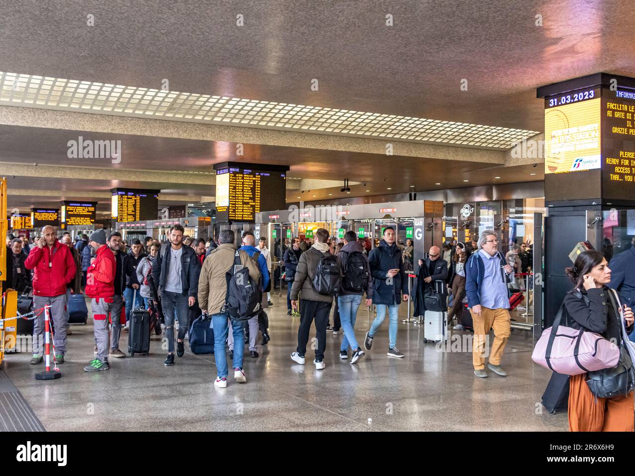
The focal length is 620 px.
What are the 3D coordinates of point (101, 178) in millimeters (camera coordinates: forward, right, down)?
(24891, -8676, -2388)

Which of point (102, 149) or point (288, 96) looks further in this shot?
point (102, 149)

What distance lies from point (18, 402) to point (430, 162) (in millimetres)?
15342

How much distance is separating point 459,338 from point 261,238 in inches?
232

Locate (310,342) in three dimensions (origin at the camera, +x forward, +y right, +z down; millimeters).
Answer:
(10851, -131, 1833)

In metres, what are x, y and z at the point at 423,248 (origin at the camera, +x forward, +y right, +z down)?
(13.18, 2.24, 0.22)

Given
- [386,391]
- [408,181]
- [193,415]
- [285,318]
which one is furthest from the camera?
[408,181]

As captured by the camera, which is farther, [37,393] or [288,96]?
[288,96]

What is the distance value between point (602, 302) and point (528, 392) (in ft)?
10.7

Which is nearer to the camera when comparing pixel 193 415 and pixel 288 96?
pixel 193 415

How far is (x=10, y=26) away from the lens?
7717 mm

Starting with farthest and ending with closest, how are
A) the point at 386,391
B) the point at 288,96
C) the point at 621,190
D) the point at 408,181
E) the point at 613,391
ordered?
the point at 408,181, the point at 288,96, the point at 621,190, the point at 386,391, the point at 613,391

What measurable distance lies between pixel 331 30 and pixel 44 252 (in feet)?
15.6

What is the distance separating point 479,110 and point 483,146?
6371 millimetres

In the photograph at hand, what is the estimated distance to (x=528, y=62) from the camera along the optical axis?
9.15 m

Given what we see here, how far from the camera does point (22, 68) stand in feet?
31.7

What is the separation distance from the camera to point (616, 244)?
30.2ft

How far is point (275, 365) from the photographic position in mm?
8560

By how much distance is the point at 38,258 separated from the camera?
8237mm

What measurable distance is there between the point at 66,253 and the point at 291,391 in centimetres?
374

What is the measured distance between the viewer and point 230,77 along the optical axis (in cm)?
1028

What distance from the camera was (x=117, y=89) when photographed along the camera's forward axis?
12688 millimetres

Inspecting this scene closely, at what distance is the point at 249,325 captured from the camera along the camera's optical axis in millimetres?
9239
